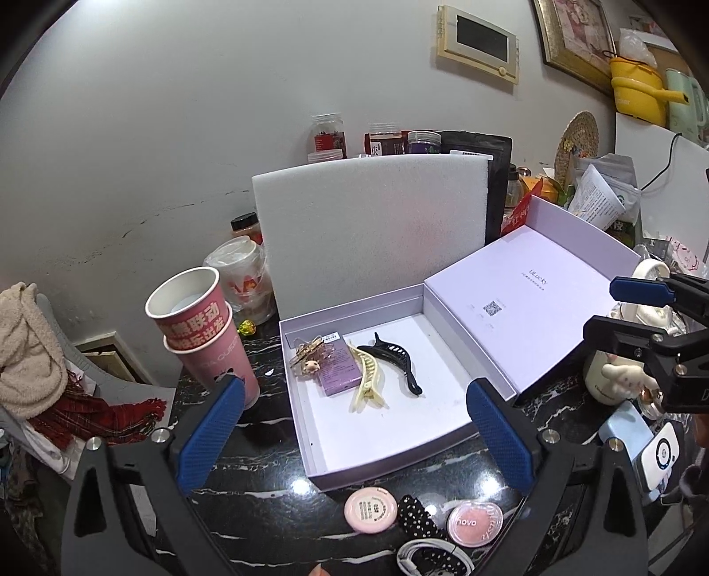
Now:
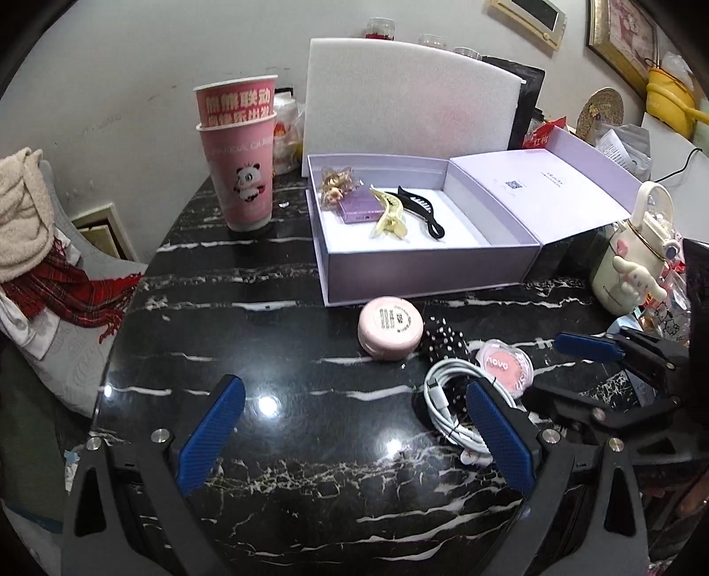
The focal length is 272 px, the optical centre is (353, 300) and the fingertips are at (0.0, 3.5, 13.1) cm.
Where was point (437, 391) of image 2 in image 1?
[407, 562]
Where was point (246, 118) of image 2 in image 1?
[204, 339]
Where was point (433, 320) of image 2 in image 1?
[406, 502]
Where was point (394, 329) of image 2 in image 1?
[371, 519]
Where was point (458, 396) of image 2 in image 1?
[426, 558]
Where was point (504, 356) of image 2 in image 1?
[474, 513]
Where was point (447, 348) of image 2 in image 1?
[416, 527]
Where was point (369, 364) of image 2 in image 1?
[357, 537]
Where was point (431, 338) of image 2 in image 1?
[404, 518]
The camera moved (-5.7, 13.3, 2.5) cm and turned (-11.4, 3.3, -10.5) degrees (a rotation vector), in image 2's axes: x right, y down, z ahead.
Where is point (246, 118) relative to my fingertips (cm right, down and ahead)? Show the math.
Same point in image 1: (204, 339)
Lens distortion: too large to triangulate
Estimated depth ≈ 19.6 cm
Right of the camera ≈ -9.9 cm
Down from the camera ≈ -16.8 cm
Offset = (right, down, depth) - fingertips = (-9.9, -16.8, 19.6) - (0.0, 3.5, 13.1) = (-9.9, -20.3, 6.5) cm
Between the fingers? no
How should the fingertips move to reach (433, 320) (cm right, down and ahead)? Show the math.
Same point in image 1: (406, 502)
Lens distortion: too large to triangulate
Estimated depth ≈ 20.6 cm
Right of the camera ≈ 6.2 cm
Down from the camera ≈ 1.6 cm
Offset = (right, down, depth) - fingertips = (6.2, 1.6, 20.6) - (0.0, 3.5, 13.1) = (6.2, -1.9, 7.5) cm
Between the fingers? no
